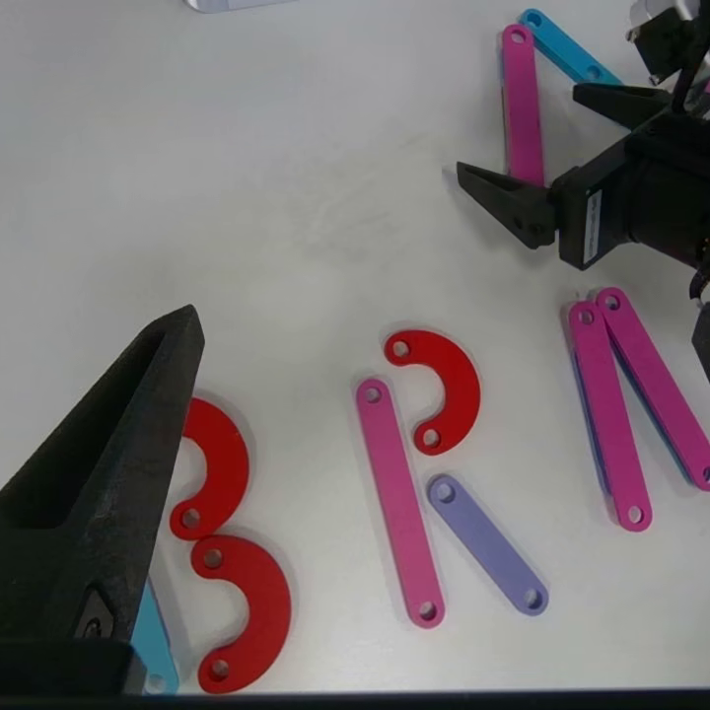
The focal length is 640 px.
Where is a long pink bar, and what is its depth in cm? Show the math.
Pixel: (596, 363)
Opposite edges: (580, 303), (636, 531)
Apparent span = √((636 − 580)² + (531 − 303)²) = 235 px
Physical span ≈ 13.1 cm
Distance from the camera = focal length × physical span ÷ apparent span = 640 × 13.1 ÷ 235 = 35.7 cm
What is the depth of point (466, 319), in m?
0.36
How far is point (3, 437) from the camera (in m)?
0.30
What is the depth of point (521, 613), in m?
0.33
